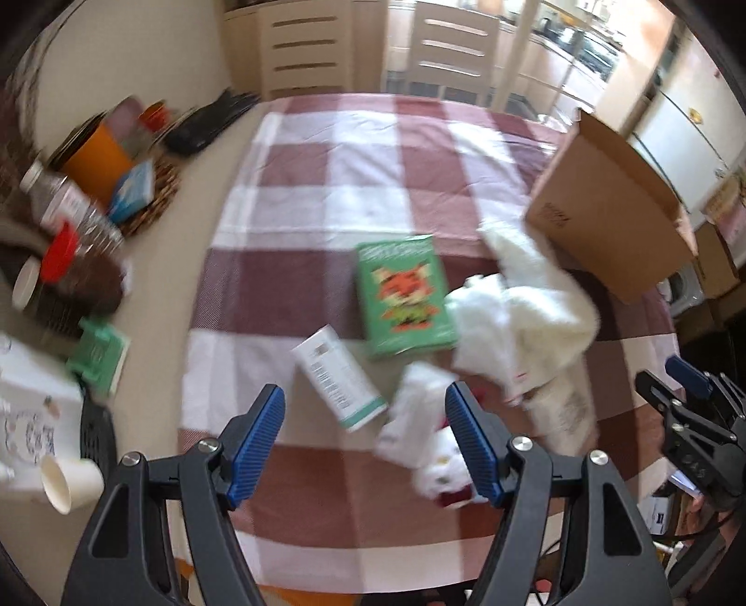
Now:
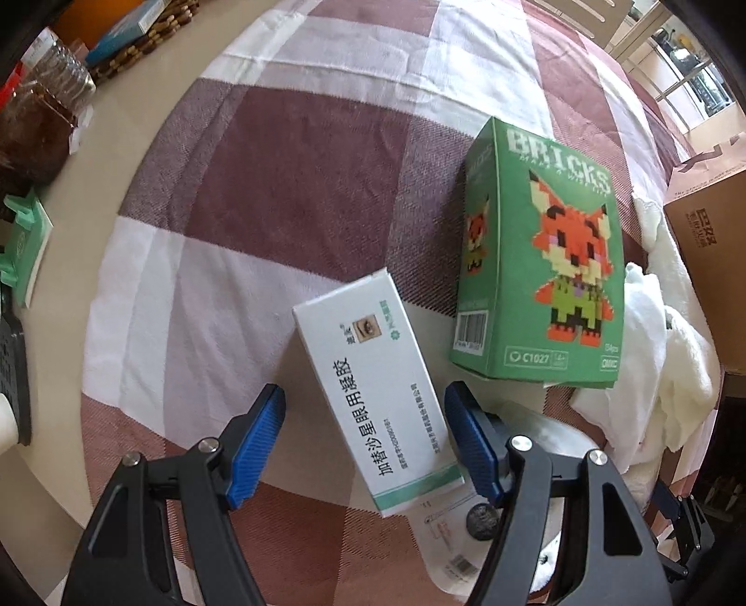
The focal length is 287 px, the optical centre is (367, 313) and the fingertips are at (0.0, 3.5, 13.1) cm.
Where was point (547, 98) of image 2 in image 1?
[408, 193]
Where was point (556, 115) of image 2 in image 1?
[415, 204]
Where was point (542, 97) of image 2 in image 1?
[403, 196]
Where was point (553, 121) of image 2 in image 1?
[412, 210]
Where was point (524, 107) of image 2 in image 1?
[389, 214]
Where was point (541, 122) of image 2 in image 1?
[399, 218]
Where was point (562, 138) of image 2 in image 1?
[415, 219]
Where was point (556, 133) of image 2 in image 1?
[414, 218]
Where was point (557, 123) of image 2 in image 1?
[414, 210]
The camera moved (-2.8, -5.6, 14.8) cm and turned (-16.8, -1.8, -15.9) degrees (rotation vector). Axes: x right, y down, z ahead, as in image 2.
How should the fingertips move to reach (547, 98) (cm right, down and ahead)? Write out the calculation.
In image 1: (408, 193)
Lens distortion: too large to triangulate
Depth by eye ≈ 14.0 cm
Right of the camera ≈ 13.9 cm
Down from the camera ≈ -16.7 cm
Offset = (right, down, depth) - fingertips = (13.9, -16.7, 14.0) - (0.0, 3.5, 13.1) = (13.9, -20.2, 0.9) cm
Would the fingertips close on that exact spot? no
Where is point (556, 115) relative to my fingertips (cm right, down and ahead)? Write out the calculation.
In image 1: (415, 204)
Lens distortion: too large to triangulate
Depth by eye ≈ 14.0 cm
Right of the camera ≈ 14.2 cm
Down from the camera ≈ -14.8 cm
Offset = (right, down, depth) - fingertips = (14.2, -14.8, 14.0) - (0.0, 3.5, 13.1) = (14.2, -18.3, 0.9) cm
Would the fingertips close on that exact spot? no
